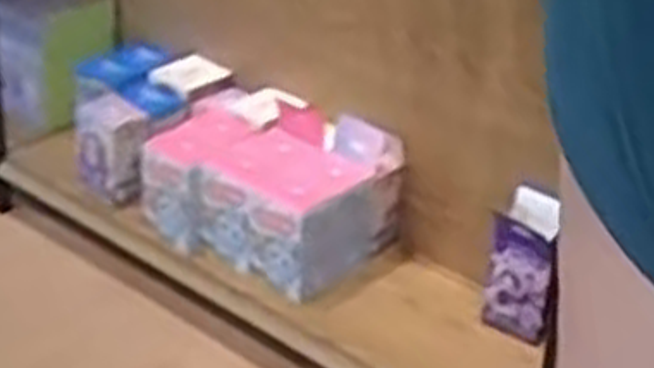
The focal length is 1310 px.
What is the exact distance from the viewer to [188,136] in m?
2.274

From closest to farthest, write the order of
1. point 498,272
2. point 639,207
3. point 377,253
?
point 639,207 < point 498,272 < point 377,253

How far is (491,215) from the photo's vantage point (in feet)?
6.612

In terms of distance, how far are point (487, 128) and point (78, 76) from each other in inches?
34.00

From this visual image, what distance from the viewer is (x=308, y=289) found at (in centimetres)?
212.3

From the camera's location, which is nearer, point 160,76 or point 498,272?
point 498,272

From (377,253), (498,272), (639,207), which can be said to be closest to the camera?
(639,207)

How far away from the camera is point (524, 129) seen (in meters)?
1.950

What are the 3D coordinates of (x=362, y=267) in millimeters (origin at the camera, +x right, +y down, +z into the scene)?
(59, 139, 2178)

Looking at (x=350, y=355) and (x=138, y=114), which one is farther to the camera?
(x=138, y=114)

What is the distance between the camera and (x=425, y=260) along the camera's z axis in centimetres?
209.8

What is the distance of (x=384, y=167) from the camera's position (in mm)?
2153

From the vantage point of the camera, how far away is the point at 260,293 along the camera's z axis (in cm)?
213.7

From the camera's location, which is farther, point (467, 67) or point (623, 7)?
point (467, 67)

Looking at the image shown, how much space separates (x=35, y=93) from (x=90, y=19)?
0.624 ft

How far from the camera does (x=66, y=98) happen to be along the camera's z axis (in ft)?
8.866

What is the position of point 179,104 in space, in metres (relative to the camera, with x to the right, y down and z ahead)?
(-0.263, -0.143, 2.333)

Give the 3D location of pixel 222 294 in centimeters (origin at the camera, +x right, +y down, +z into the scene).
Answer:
(-17.2, 18.4, 215.8)

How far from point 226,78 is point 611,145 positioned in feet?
6.780

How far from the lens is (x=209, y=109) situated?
2296mm

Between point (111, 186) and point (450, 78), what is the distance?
0.642 metres

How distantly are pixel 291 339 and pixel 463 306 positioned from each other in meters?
0.288

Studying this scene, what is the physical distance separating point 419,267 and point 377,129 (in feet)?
0.845
